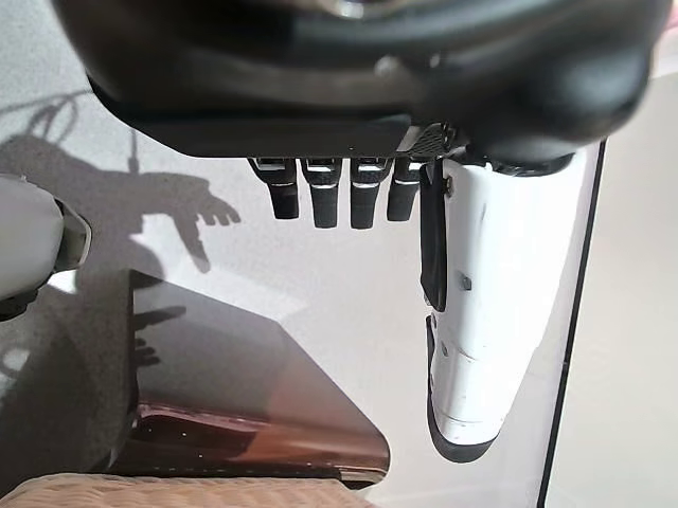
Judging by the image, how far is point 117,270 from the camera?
529mm

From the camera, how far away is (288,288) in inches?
27.40

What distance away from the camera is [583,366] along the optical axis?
115.3 cm

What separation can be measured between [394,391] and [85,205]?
75.2 cm

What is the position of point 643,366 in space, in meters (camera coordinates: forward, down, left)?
(1.022, 0.357, -0.895)

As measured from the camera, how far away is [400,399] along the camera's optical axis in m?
0.875

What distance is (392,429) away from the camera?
86.1 cm

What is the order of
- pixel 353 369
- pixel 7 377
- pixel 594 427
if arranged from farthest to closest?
pixel 594 427 → pixel 353 369 → pixel 7 377

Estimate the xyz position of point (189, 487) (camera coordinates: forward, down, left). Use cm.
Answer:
(22.1, 15.5, 10.3)

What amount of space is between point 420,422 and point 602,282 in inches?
31.73

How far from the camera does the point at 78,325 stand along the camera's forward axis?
50.2 centimetres

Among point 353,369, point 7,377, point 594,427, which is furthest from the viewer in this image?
point 594,427

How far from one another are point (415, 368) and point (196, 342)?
0.665 m

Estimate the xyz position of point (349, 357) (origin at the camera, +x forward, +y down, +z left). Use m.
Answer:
(0.781, 0.248, -0.003)

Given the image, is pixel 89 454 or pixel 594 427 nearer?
pixel 89 454

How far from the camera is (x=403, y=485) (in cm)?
88.4

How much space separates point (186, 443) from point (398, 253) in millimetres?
681

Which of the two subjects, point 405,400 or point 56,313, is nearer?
point 56,313

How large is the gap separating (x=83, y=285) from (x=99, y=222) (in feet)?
0.313

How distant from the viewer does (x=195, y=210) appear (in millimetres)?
595

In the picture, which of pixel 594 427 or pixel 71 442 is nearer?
pixel 71 442

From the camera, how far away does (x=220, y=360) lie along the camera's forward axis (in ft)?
1.196

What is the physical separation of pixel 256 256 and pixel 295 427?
403 millimetres
